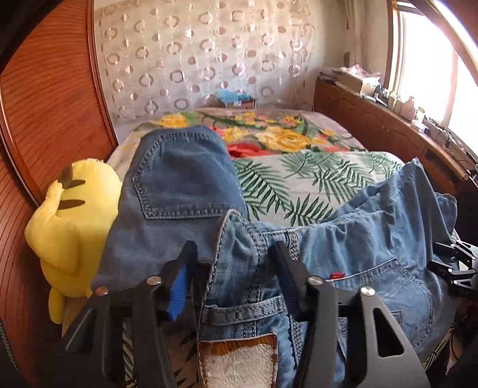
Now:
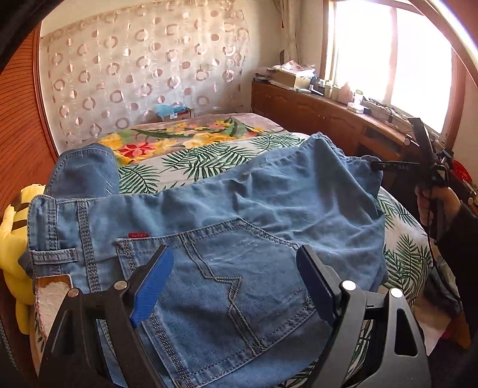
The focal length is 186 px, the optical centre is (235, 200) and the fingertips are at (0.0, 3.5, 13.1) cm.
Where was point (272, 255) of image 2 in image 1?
[413, 291]
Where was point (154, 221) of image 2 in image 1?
[343, 259]
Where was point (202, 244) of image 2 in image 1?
[377, 282]
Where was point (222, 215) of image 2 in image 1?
[382, 251]
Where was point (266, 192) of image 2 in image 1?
[398, 225]
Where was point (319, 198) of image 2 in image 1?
[424, 235]
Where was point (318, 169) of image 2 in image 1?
[422, 203]
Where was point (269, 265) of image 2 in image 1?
[413, 300]
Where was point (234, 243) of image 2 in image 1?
[393, 281]
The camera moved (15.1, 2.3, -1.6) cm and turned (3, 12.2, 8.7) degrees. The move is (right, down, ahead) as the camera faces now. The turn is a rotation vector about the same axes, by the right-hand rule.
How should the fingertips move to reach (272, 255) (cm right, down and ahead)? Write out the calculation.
In image 1: (413, 291)
Lens distortion: too large to triangulate
Depth by eye ≈ 17.6 cm
Right of the camera ≈ 3.7 cm
Down from the camera ≈ 5.5 cm
Offset = (right, down, depth) − fingertips = (3.7, 5.5, 17.6) − (0.0, 3.5, 13.1) = (3.7, 2.0, 4.5) cm
If I closed now, would that point be between the fingertips? no
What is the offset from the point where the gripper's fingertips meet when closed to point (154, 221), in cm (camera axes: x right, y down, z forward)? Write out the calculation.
In image 1: (343, 259)
Lens distortion: too large to triangulate
Depth by eye ≈ 17.9 cm
Right of the camera ≈ -8.4 cm
Down from the camera ≈ 2.2 cm
Offset = (right, down, depth) − fingertips = (-8.4, 2.2, 17.9) − (0.0, 3.5, 13.1) = (-8.4, -1.3, 4.8) cm
If I closed now, would that point be between the fingertips? no
